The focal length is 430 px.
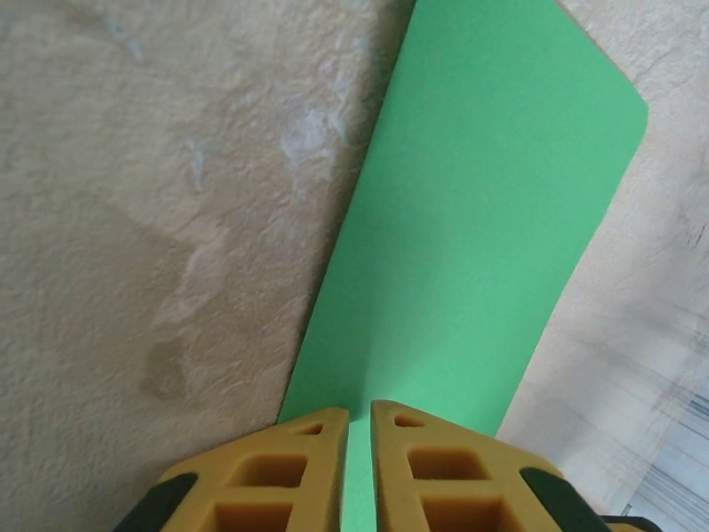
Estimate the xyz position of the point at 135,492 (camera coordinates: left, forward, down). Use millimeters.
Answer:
(34, 67, 36)

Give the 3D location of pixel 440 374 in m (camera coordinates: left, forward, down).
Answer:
(-0.023, 0.110, 0.028)

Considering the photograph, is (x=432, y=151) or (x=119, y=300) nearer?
(x=119, y=300)

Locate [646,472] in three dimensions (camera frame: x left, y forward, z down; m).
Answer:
(-0.370, 0.533, 0.261)

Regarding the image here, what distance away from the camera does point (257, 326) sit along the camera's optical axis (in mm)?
69

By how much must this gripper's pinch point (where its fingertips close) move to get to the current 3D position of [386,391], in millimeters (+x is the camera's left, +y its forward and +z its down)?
(-7, 5, -5)

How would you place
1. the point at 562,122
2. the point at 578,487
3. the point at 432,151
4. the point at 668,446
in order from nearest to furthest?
the point at 432,151, the point at 562,122, the point at 578,487, the point at 668,446

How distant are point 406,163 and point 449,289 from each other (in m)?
0.035

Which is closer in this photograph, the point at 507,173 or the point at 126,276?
the point at 126,276

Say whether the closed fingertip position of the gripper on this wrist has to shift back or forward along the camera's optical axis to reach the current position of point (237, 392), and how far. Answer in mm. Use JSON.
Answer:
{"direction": "back", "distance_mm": 22}

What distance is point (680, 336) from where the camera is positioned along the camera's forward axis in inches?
11.67

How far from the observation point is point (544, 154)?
9.8 cm

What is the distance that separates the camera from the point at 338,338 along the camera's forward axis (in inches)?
3.19

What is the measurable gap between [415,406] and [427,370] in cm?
1.1

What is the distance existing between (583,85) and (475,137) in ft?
0.115

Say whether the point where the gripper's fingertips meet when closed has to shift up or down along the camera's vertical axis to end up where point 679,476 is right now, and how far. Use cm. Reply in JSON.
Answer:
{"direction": "down", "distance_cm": 24.2}

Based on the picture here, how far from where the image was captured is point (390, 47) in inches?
2.45

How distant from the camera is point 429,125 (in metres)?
0.073

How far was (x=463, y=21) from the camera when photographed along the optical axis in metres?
0.068

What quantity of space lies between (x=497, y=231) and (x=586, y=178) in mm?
36

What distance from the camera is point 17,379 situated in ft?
0.165

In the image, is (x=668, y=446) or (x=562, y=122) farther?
(x=668, y=446)

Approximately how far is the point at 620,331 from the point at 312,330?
18.2cm

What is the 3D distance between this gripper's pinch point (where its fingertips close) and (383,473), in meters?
0.030

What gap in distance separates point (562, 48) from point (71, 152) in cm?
8.8

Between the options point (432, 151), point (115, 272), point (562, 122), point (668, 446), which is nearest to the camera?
point (115, 272)

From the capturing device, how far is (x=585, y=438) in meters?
0.246
